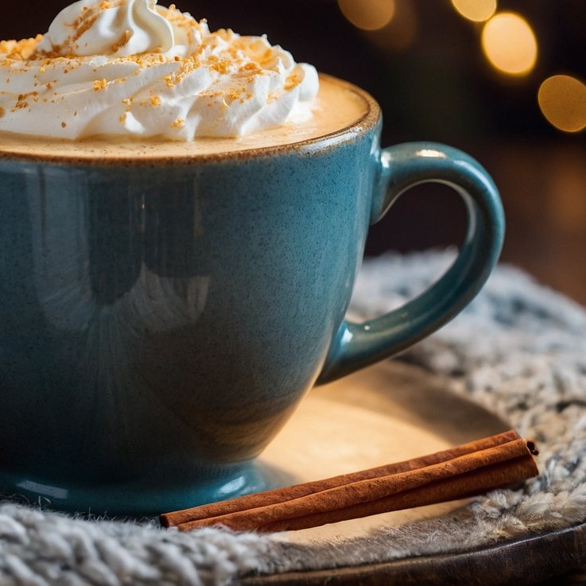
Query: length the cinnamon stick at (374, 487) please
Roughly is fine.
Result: 8 cm
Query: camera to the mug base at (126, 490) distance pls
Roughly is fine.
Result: 37 cm
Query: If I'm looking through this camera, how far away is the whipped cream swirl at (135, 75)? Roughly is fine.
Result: 36 cm
